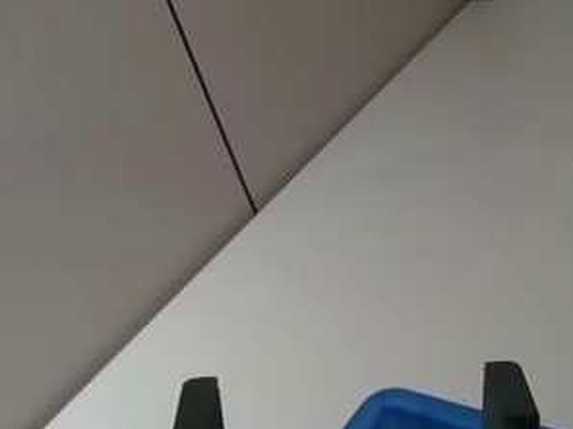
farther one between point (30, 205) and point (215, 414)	point (30, 205)
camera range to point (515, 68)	29 inches
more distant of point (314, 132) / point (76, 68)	point (314, 132)
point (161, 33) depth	22 inches
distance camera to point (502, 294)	19 inches
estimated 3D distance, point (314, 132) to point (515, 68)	8 inches
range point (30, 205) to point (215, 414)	14 inches
